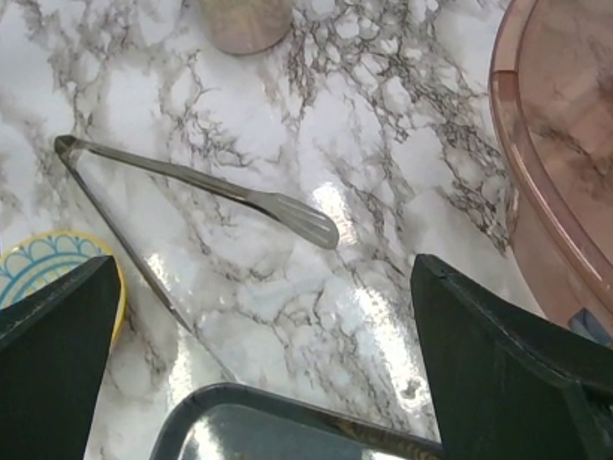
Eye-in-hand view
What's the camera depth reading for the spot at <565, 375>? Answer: That's 0.076 m.
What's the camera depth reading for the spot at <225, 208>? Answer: That's 0.479 m.
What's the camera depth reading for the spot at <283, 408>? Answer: That's 0.395 m.
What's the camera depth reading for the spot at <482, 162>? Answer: That's 0.462 m.
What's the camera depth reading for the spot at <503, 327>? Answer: That's 0.096 m.
